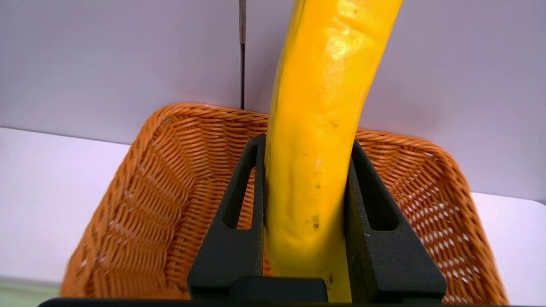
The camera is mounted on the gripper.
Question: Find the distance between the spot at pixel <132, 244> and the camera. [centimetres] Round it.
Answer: About 22 centimetres from the camera.

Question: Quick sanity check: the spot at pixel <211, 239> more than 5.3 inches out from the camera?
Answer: No

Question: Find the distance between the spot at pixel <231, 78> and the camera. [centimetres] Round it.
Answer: Maybe 25 centimetres.

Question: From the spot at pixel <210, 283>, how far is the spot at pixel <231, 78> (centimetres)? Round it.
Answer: approx 21 centimetres

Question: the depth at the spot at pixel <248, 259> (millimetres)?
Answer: Roughly 76 millimetres from the viewpoint.

